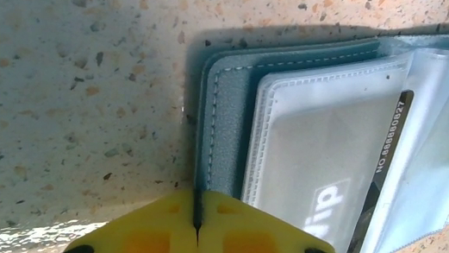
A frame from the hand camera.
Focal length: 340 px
Suppose the image is mirrored so that its top and bottom trade places. Is the credit card located at 381,161 then on the right or left side?
Answer: right
Which side edge of the frame is the credit card located at 381,161 closest to: left or right?
Answer: right
